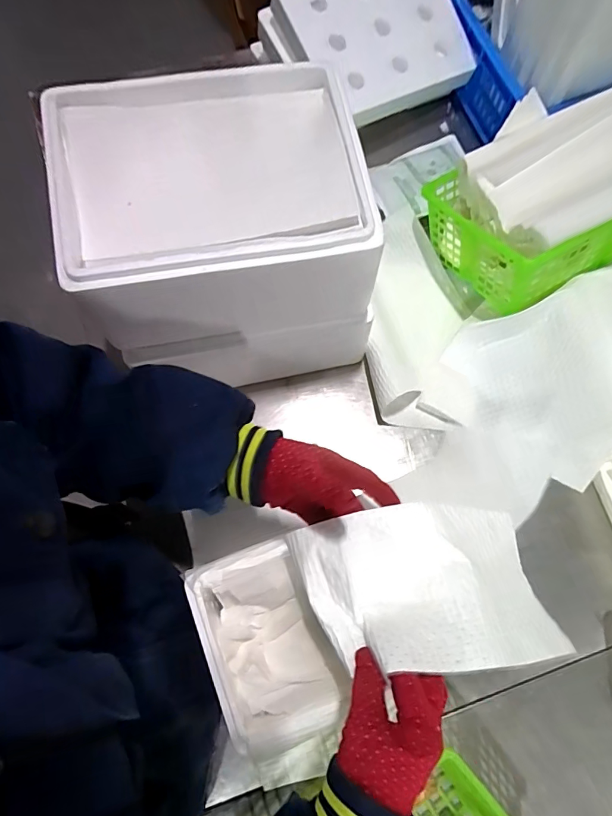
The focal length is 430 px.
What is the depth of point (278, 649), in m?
0.420
